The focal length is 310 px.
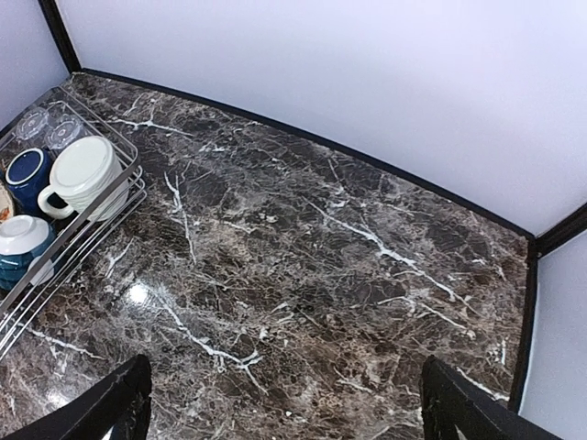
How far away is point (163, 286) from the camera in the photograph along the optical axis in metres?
0.398

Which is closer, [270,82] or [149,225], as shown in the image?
[149,225]

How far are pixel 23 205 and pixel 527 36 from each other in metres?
0.717

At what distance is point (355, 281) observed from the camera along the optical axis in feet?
1.375

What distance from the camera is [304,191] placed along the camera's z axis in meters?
0.485

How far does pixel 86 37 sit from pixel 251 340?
0.754 meters

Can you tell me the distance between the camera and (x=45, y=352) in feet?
1.087

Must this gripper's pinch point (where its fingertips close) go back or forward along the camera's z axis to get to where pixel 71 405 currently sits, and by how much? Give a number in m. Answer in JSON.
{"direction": "back", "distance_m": 0.036}

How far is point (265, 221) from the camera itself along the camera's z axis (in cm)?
45.5

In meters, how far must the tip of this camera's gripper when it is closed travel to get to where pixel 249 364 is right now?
0.297

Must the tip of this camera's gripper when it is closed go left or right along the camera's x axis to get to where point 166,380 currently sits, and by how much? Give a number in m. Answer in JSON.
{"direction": "left", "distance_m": 0.148}

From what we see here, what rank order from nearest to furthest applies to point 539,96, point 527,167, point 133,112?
point 539,96 < point 527,167 < point 133,112

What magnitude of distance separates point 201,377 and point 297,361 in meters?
0.122

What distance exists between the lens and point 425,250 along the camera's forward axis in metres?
0.448

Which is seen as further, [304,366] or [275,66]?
[275,66]

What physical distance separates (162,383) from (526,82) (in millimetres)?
609

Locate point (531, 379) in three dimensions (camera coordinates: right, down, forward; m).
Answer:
(0.390, 0.252, 0.346)

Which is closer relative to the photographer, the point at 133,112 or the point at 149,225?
the point at 149,225

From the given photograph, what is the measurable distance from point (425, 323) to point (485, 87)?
1.110 ft

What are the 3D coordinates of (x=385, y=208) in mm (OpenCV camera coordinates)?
(159, -19, 479)

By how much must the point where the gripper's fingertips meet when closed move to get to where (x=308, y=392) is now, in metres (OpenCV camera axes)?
(0.029, 0.159, 0.252)

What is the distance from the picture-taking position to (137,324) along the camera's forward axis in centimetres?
37.0

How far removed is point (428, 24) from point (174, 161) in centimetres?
43.4

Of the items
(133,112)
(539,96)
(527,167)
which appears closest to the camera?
(539,96)

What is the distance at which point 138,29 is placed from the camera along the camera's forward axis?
1.634ft

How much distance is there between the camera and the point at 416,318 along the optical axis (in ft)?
1.305

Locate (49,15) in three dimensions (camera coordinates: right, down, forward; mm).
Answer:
(-566, -493, 492)
